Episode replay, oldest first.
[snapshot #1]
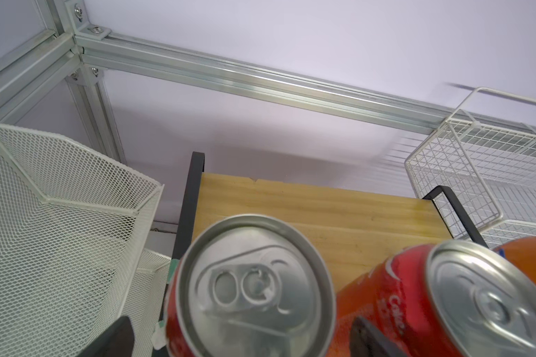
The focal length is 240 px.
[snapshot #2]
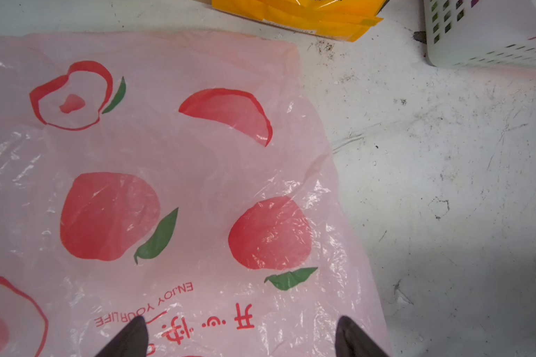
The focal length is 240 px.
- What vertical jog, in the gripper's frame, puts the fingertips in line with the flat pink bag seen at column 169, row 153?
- Up by 2.8 centimetres.
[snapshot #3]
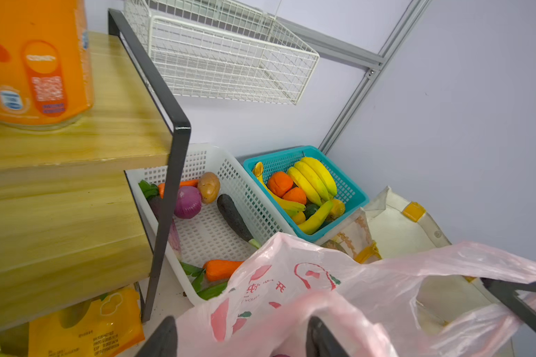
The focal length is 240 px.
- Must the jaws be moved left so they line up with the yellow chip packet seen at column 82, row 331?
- Yes.
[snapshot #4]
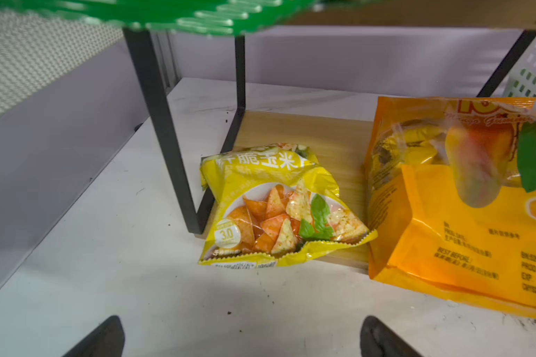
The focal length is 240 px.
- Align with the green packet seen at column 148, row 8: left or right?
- Left.
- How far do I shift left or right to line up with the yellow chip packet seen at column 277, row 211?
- Right by 2.6 centimetres.
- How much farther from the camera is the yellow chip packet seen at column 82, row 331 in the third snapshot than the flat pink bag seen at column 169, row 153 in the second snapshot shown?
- 11.5 centimetres.
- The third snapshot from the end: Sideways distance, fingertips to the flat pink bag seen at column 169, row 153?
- Left by 6.1 centimetres.
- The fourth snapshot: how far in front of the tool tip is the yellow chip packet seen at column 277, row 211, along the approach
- 8.5 centimetres.
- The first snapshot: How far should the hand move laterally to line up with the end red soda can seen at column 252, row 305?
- Right by 0.3 centimetres.
